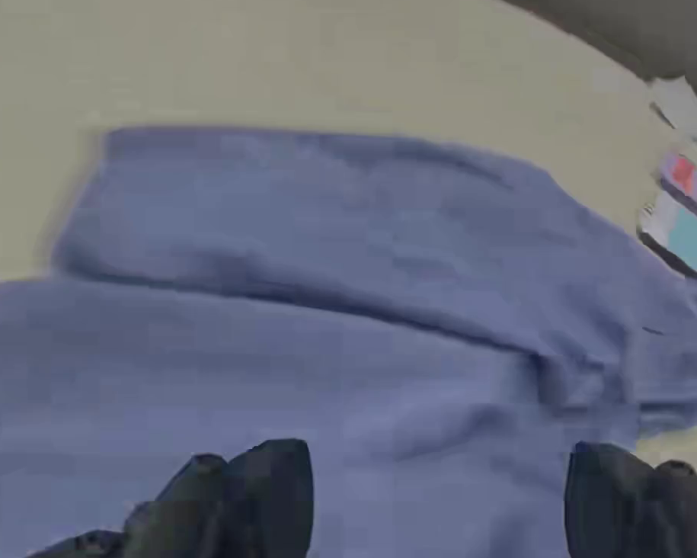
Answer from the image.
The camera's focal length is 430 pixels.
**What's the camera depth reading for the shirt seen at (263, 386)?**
The distance from the camera to the shirt seen at (263, 386) is 228 millimeters.

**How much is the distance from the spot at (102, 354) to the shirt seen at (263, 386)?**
The actual distance between the spot at (102, 354) and the shirt seen at (263, 386) is close to 101 millimeters.

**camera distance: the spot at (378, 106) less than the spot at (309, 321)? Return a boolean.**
false

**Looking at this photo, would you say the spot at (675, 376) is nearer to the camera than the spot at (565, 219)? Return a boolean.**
true

